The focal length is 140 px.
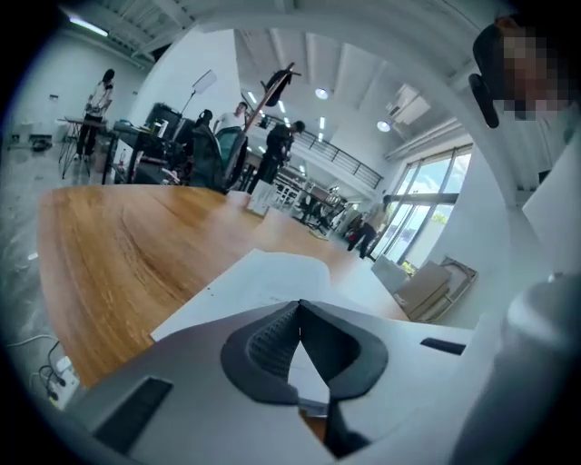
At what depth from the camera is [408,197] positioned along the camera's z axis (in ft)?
11.92

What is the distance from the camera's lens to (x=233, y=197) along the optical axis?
0.64 metres

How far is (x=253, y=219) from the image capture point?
1.673 feet

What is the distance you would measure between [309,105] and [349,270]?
6472mm

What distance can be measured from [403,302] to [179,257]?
2.81 meters

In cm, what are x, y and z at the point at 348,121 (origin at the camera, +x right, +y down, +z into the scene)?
(206.7, -442.9, 438.9)

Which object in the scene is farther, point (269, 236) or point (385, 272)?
point (385, 272)

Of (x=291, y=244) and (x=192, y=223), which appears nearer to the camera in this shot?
(x=192, y=223)

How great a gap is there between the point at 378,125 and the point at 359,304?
20.798 ft

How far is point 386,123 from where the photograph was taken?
367.0cm

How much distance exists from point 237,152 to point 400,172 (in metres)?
5.94

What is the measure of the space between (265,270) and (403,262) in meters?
3.89

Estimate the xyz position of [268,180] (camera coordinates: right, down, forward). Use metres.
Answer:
(-0.455, -0.858, 2.149)

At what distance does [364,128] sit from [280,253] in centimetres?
645.5

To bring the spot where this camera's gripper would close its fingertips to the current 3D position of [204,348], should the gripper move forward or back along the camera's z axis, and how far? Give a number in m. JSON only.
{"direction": "back", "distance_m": 0.064}

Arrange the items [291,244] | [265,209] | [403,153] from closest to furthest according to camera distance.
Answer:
[291,244] → [265,209] → [403,153]

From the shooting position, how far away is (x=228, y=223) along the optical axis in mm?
361

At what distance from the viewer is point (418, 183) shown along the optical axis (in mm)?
3465

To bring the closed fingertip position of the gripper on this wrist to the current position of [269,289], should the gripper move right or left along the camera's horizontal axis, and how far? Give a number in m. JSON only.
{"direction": "left", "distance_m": 0.053}

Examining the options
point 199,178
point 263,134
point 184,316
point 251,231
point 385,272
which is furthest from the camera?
point 263,134

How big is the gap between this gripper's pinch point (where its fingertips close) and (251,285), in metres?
0.13

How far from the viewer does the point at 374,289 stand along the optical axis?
0.50 meters

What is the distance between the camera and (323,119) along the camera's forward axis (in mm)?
4644

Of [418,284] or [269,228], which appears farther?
[418,284]

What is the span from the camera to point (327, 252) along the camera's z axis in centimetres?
62.6

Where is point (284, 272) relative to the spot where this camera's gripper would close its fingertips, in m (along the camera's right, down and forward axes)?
(-0.032, 0.031, 0.175)

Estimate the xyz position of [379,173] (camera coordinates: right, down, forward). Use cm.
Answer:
(365.2, -258.6, 525.9)
